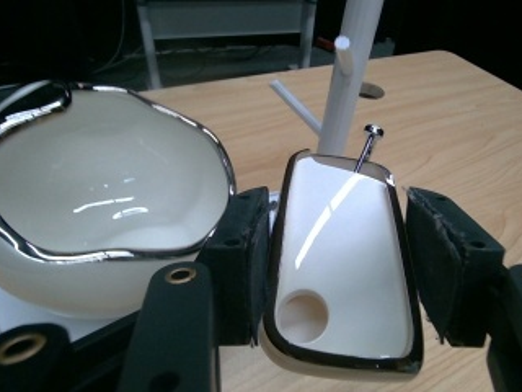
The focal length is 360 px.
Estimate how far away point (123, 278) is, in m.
0.161
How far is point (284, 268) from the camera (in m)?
0.088
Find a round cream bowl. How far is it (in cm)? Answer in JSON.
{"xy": [98, 187], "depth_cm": 23.2}
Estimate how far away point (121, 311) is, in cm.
17.9
